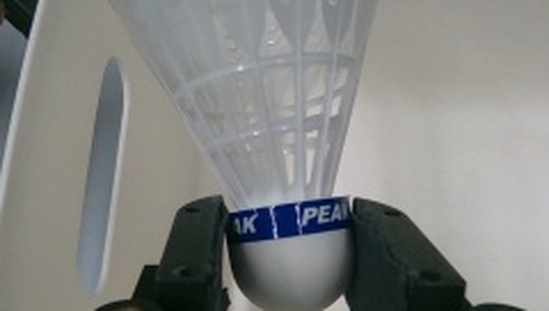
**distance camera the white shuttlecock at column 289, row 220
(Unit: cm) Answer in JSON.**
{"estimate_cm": 9.0}

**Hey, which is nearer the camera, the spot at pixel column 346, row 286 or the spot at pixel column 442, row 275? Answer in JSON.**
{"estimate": "spot at pixel column 442, row 275"}

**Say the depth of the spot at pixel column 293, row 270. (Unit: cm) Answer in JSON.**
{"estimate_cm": 8.9}

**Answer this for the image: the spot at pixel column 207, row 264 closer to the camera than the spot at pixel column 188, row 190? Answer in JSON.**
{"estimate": true}

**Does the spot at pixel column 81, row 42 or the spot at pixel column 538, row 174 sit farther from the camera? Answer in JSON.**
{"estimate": "spot at pixel column 538, row 174"}

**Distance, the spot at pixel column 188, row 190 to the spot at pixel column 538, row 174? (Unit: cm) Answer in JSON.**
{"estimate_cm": 18.2}

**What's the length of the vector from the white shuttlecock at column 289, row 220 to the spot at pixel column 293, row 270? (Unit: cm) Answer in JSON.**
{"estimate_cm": 0.9}

